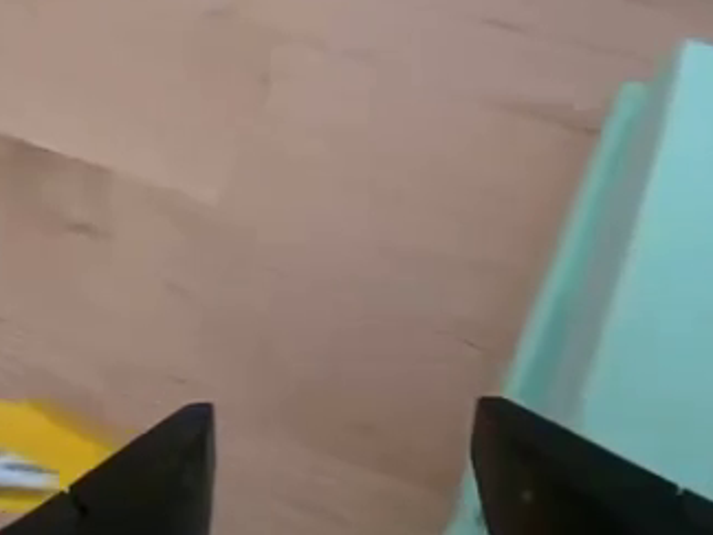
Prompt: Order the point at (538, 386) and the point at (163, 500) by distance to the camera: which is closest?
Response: point at (163, 500)

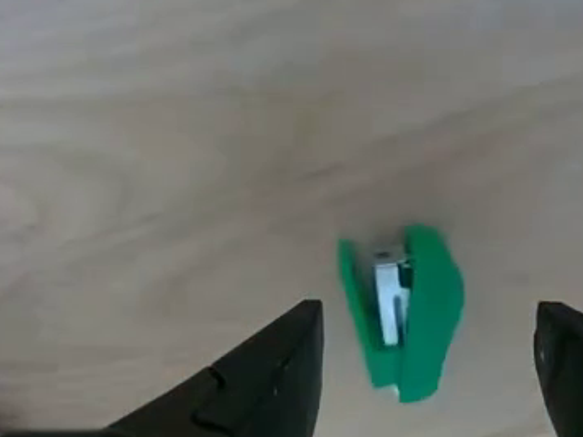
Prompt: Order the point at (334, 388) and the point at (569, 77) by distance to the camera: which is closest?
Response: point at (569, 77)

